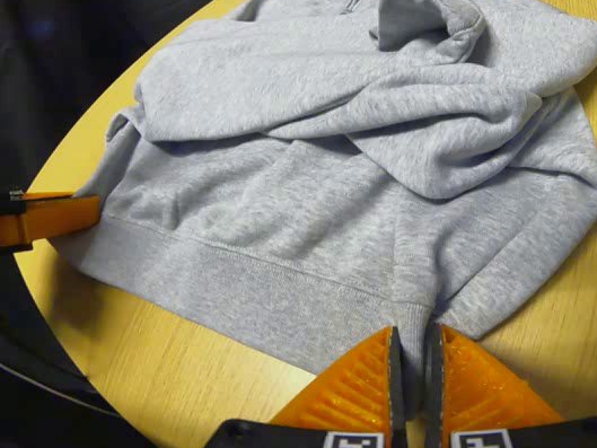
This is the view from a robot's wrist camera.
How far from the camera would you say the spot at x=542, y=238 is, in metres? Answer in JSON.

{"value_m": 0.138}

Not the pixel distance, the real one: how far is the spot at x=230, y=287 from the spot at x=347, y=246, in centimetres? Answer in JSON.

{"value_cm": 7.1}

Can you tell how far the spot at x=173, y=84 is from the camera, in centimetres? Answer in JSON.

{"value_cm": 29.2}

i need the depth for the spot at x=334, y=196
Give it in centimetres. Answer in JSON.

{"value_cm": 19.2}

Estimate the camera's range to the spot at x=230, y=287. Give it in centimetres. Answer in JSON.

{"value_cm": 20.0}

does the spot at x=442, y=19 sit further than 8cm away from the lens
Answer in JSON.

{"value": true}

